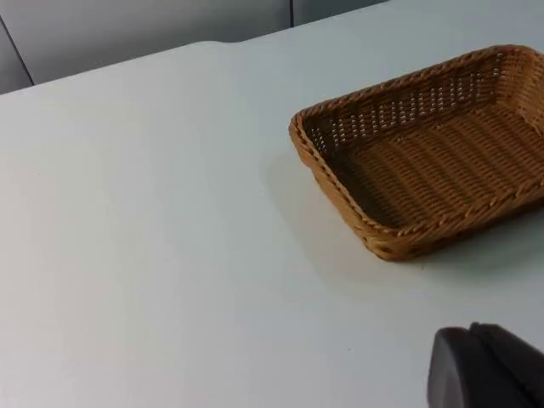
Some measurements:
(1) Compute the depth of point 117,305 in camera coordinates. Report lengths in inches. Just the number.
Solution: 18.7
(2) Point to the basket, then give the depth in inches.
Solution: 429,153, 22.5 inches
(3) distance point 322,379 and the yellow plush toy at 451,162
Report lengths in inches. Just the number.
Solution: Yellow plush toy not visible.
